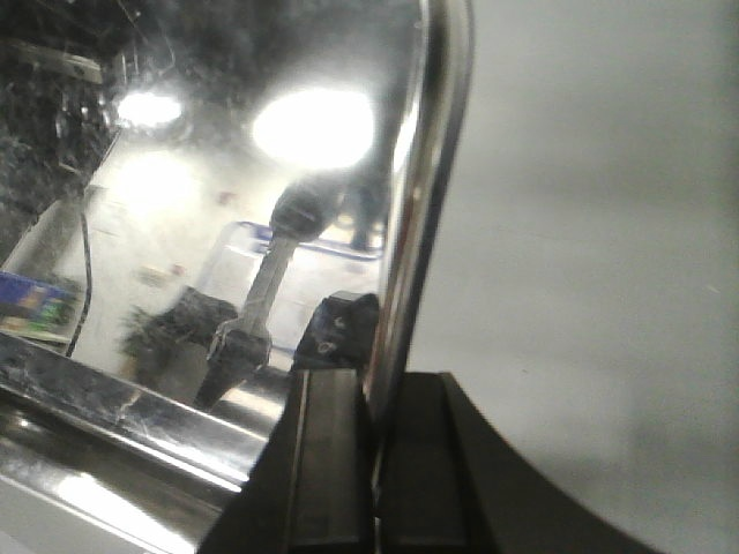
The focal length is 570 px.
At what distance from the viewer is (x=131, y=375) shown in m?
0.178

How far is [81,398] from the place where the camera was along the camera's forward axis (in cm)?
18.2

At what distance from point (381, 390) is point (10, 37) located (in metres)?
0.166

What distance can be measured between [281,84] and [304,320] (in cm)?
6.1

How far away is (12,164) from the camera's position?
0.187m

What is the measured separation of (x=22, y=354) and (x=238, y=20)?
127mm

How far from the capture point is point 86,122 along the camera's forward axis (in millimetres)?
173

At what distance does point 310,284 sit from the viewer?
146 millimetres

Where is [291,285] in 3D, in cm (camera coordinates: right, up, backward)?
(-2.0, -0.7, -14.7)

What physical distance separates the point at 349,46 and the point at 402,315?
67 millimetres

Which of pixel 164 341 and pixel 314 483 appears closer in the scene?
pixel 314 483

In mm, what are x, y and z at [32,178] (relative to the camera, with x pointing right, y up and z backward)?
(-107, 26, -184)

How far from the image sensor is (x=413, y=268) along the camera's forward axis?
135 mm

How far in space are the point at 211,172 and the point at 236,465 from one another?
84 millimetres

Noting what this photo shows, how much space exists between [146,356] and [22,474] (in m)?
0.061

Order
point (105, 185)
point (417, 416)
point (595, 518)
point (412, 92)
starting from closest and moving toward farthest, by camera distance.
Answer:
1. point (595, 518)
2. point (417, 416)
3. point (412, 92)
4. point (105, 185)

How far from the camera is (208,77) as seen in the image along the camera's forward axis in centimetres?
15.3

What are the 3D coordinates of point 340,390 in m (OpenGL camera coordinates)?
(-0.005, -0.023, -0.099)

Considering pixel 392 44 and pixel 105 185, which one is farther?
pixel 105 185

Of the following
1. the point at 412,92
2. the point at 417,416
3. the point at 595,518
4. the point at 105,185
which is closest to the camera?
the point at 595,518

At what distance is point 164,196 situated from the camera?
16.9 cm

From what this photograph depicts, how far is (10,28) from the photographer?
0.178 m

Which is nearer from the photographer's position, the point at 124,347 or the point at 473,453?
the point at 473,453
